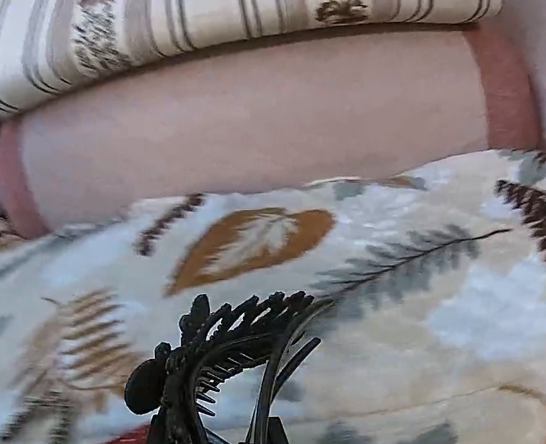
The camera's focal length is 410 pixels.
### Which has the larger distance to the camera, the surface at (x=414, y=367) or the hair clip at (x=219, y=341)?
The surface at (x=414, y=367).

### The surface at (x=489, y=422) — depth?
17.6cm.

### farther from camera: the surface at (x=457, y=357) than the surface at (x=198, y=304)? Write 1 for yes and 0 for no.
1

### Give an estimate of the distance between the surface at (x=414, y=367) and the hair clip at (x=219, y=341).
14.5cm.

